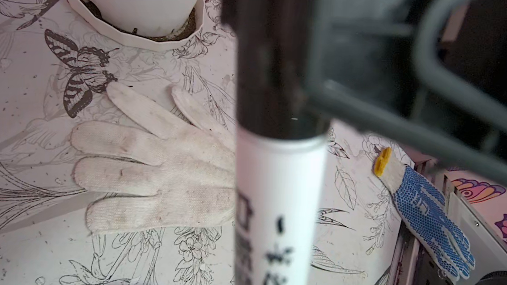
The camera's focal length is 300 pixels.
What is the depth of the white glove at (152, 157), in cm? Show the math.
Real size ≈ 12.1 cm
Opposite edges: (149, 99), (157, 227)
Apparent size = √((157 − 149)² + (227 − 99)²) = 128 px
Distance = focal length × real size ÷ apparent size = 300 × 12.1 ÷ 128 = 28.4 cm
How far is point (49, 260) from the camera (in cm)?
21.6
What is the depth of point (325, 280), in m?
0.34
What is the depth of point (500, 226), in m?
0.57
